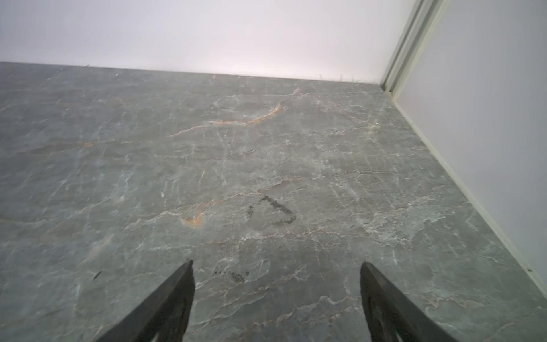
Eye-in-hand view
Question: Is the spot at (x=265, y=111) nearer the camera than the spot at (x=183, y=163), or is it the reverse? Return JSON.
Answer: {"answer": "spot at (x=183, y=163)"}

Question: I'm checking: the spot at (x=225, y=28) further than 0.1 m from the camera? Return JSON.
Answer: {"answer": true}

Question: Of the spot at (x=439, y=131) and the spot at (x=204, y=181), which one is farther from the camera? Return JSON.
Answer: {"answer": "spot at (x=439, y=131)"}

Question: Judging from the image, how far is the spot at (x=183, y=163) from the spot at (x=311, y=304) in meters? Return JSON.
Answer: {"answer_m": 0.190}

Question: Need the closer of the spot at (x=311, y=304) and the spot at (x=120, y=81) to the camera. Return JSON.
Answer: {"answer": "spot at (x=311, y=304)"}

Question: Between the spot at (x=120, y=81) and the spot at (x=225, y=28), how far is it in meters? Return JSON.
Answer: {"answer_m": 0.213}

